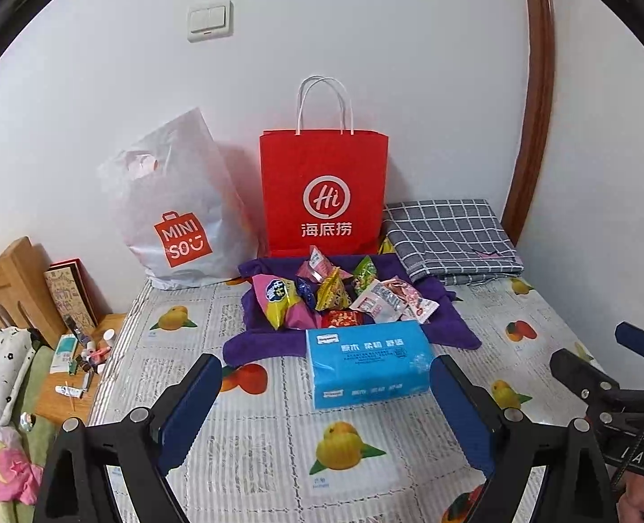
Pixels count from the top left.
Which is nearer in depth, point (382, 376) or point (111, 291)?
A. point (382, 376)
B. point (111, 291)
A. point (382, 376)
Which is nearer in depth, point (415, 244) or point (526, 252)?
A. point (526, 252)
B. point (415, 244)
B. point (415, 244)
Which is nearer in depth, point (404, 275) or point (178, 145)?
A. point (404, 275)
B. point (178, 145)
B. point (178, 145)
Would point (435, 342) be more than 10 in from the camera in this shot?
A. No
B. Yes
B. Yes
